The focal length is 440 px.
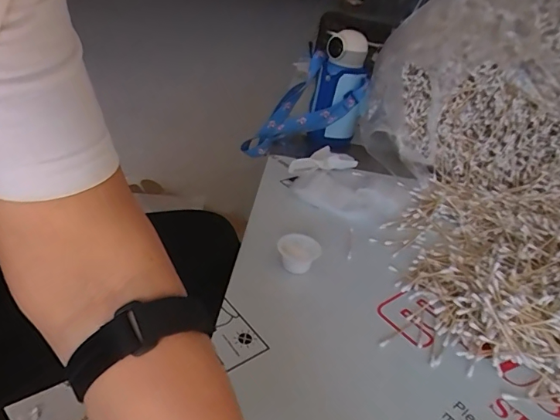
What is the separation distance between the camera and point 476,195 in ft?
2.382

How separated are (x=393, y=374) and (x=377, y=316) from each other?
3.17 inches

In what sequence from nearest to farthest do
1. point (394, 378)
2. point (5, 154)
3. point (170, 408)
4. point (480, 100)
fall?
point (5, 154), point (170, 408), point (394, 378), point (480, 100)

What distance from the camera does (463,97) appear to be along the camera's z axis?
0.772m

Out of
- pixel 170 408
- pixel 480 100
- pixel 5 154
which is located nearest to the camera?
pixel 5 154

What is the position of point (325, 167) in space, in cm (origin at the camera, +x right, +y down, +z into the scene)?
(7.8, -7.3, 76.1)

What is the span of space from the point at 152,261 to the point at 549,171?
2.428ft

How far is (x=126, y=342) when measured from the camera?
233mm

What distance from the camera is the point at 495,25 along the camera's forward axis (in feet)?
2.538

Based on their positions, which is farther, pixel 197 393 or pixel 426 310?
pixel 426 310

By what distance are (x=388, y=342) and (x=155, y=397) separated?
0.300 meters

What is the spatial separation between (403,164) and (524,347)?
415 mm

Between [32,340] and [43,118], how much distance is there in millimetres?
256

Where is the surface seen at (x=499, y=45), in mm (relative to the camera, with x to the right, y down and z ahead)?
(374, -280, 751)

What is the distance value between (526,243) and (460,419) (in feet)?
1.028

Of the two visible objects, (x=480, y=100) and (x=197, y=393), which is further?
(x=480, y=100)

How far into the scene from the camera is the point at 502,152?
2.500 ft

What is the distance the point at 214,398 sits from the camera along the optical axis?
0.240 metres

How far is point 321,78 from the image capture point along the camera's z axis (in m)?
0.844

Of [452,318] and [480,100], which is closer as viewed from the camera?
[452,318]

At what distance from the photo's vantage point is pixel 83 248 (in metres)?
0.230

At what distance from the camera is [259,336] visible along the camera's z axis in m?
0.457

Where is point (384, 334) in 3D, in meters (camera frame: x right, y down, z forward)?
(0.115, 0.137, 0.484)
